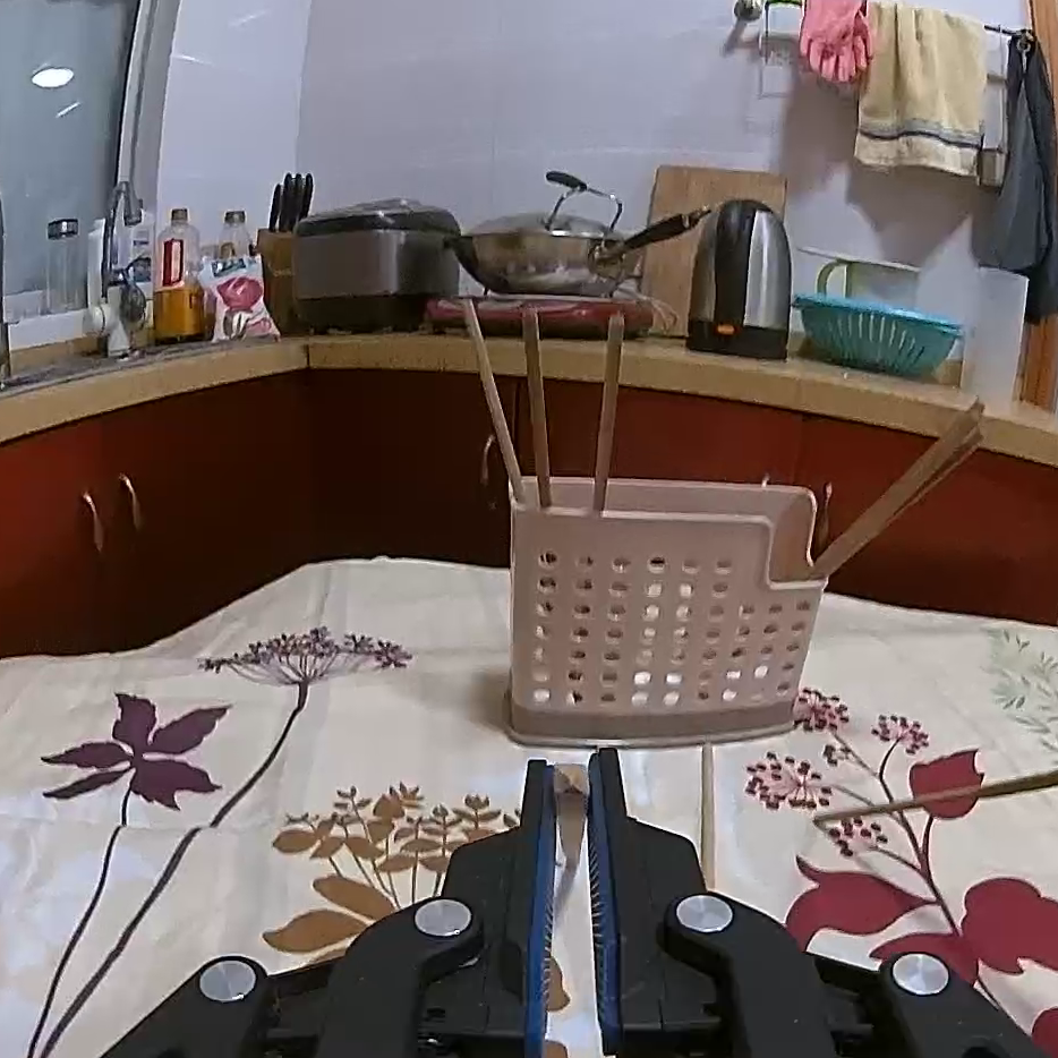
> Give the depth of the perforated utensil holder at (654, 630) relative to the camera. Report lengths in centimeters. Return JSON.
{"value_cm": 38.1}
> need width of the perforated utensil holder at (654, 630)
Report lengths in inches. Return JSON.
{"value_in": 7.0}
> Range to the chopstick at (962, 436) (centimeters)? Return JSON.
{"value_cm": 31.5}
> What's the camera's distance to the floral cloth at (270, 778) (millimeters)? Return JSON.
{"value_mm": 360}
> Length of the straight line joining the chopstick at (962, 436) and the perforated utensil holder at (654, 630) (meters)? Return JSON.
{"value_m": 0.200}
